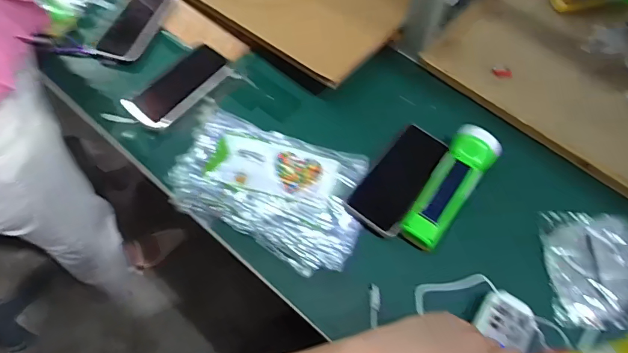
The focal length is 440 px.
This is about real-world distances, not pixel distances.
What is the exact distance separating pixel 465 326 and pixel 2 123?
594 millimetres

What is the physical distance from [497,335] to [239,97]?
0.46 meters

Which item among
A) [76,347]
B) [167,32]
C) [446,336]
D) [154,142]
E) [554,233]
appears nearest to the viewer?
[446,336]

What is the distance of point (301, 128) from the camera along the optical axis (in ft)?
2.11

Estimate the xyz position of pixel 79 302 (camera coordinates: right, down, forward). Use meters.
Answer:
(-0.633, 0.341, 1.214)

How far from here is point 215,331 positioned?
1157mm

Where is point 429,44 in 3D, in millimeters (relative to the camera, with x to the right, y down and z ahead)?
(173, -198, 647)

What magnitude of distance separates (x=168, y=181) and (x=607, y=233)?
557 mm

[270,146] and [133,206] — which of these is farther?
[133,206]

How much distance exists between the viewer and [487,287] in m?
0.51

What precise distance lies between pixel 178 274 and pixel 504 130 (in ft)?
3.04

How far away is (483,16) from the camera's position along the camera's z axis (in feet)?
2.40

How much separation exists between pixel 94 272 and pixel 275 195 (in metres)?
0.62

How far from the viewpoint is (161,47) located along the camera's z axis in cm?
67.7

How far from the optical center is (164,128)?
0.62 m

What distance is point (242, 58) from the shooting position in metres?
0.66

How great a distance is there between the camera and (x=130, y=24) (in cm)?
70.4

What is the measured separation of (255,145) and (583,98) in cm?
54.9

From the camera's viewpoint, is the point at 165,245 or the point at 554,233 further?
the point at 165,245

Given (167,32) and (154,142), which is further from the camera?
(167,32)

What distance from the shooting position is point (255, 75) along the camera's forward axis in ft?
2.16

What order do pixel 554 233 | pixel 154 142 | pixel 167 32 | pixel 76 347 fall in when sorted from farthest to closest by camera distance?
pixel 76 347 > pixel 167 32 > pixel 154 142 > pixel 554 233

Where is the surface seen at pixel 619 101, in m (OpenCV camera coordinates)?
(0.473, -0.115, 0.662)
